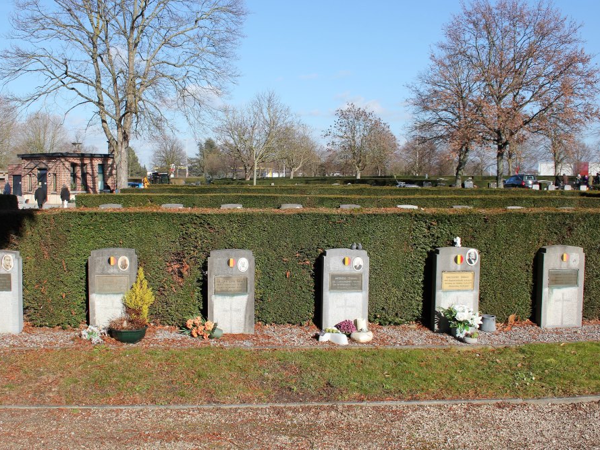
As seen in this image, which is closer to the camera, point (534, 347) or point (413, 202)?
point (534, 347)

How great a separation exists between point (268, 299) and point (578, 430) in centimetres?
487

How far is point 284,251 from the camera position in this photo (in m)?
9.19

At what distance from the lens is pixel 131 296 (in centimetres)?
828

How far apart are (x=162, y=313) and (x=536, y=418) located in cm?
564

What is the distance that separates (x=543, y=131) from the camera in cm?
3616

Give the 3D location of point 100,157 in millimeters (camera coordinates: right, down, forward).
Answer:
(-13781, -4670, 38151)

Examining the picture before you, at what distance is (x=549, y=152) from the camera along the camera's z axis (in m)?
69.4

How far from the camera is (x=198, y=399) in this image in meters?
6.11

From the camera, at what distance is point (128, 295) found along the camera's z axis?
8.30 meters

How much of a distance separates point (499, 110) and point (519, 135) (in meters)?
2.49

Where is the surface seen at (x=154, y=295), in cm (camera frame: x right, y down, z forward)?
(-235, 114, 895)

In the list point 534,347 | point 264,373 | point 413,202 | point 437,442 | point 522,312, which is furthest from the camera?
point 413,202

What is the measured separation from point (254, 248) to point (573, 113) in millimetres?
31295

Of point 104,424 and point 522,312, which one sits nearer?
point 104,424

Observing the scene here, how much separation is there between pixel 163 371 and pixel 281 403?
166 cm

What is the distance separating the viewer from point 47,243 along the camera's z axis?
29.2 feet

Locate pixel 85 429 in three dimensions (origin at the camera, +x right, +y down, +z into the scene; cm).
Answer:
(-211, 201, 541)

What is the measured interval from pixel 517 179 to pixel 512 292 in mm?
43388

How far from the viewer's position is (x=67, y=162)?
36.9 m

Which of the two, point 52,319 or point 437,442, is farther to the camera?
point 52,319

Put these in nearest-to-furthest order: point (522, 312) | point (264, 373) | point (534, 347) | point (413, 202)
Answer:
point (264, 373) < point (534, 347) < point (522, 312) < point (413, 202)

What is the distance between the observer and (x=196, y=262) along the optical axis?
9.01 meters
